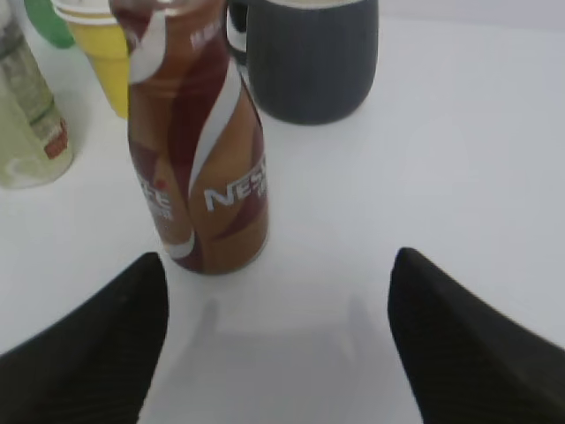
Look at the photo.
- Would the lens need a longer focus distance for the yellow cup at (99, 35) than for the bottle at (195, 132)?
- yes
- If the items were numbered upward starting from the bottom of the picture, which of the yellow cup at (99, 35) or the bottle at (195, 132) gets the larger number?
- the yellow cup
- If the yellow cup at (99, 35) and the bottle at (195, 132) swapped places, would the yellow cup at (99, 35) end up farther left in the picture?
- no
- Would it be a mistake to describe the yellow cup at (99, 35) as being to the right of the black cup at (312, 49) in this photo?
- yes
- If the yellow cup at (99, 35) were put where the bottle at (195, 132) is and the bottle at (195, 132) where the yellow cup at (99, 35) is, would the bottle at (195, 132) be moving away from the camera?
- yes
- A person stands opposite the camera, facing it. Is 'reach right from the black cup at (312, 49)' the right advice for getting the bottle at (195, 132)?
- yes
